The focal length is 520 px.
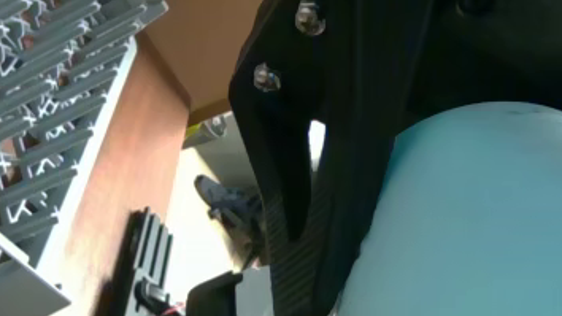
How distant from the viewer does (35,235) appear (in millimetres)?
432

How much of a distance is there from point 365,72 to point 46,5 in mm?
564

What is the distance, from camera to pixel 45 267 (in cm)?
41.3

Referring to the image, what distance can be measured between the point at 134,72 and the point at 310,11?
2.311 ft

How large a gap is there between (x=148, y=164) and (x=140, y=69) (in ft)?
0.56

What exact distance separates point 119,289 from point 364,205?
1.660ft

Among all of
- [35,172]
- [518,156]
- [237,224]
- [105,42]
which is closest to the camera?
[518,156]

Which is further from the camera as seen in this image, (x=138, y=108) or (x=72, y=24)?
(x=138, y=108)

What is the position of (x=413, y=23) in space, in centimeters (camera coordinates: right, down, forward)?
(2.4, -2.5, 9.4)

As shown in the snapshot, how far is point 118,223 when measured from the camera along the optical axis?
599 millimetres

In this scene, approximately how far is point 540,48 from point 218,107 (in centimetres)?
85.4

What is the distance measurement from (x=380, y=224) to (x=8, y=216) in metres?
0.43

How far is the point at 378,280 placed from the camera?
7.7cm

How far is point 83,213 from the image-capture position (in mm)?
549

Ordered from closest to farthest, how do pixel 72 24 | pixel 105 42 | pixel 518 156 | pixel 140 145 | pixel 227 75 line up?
pixel 518 156 → pixel 72 24 → pixel 105 42 → pixel 140 145 → pixel 227 75

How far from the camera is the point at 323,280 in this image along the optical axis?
0.09 m

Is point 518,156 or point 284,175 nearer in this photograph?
point 518,156

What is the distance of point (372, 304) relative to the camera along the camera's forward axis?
7.4cm

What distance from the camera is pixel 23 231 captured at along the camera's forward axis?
381 mm

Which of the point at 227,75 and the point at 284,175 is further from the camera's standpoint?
the point at 227,75

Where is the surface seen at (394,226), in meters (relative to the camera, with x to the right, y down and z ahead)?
(0.018, 0.011, 0.083)

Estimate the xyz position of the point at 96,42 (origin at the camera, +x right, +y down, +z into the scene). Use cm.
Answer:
(-21.8, -13.7, 61.3)

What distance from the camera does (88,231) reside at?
0.54m
